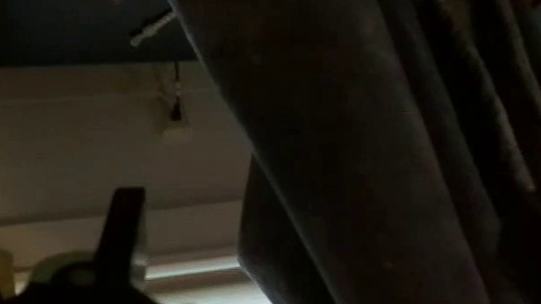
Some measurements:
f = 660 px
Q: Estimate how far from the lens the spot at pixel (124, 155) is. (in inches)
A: ~66.3 inches
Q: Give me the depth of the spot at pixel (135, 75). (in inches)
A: ~74.2 inches
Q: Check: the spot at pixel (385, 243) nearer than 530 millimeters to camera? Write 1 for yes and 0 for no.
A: 1
